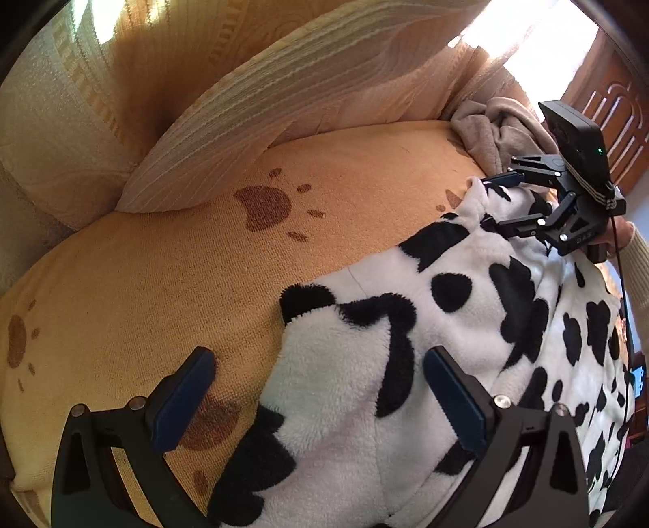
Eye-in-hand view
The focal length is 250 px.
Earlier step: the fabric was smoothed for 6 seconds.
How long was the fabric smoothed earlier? It was smoothed for 6 seconds.
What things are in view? Spotted fabric, paw-print cover, curtain, grey-brown cloth, black grippers, person's hand
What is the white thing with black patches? A fuzzy blanket or cloth
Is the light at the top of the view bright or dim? Bright
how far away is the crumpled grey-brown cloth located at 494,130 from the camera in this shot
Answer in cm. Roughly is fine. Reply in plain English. Looks like 23 centimeters.
